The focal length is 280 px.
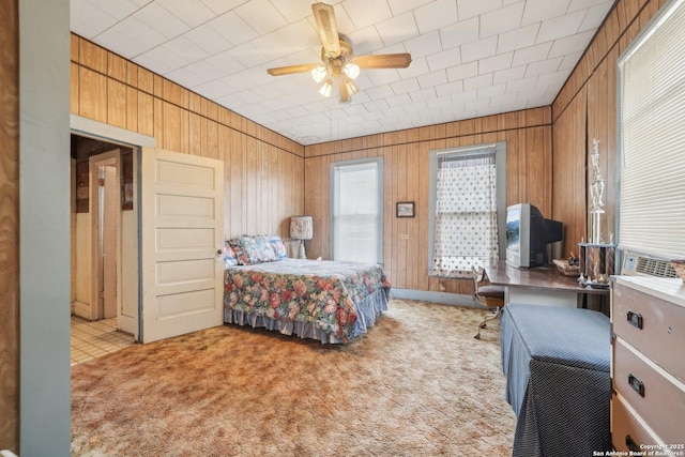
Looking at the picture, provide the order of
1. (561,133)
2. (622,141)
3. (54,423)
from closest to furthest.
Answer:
(54,423)
(622,141)
(561,133)

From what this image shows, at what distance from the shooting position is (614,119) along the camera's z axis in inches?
82.4

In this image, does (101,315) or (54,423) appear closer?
(54,423)

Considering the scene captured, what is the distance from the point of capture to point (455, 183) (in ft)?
14.4

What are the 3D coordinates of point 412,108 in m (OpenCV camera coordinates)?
(0.97, -1.66, 3.92)

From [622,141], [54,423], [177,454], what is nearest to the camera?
[54,423]

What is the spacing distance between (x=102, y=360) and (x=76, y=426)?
102 cm

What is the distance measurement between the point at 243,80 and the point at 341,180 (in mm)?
2495

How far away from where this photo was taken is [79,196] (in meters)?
3.87

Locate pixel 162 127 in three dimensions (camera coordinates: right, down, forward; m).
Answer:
(-2.04, -1.14, 3.19)

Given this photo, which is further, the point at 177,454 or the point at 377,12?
the point at 377,12

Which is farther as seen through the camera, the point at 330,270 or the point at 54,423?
the point at 330,270

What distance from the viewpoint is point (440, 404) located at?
1931 mm

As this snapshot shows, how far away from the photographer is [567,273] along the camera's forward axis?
2398mm

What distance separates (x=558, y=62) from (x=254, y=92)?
3.31m

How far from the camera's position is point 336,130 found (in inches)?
187

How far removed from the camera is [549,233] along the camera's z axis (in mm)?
3047

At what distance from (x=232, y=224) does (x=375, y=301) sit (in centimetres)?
229

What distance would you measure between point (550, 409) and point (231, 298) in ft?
10.3

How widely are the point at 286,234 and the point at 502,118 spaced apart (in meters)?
3.91

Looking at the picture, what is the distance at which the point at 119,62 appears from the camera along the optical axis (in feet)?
9.10

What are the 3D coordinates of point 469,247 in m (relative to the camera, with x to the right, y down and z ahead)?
(1.93, 0.29, 4.30)

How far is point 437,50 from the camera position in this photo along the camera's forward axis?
2656 mm
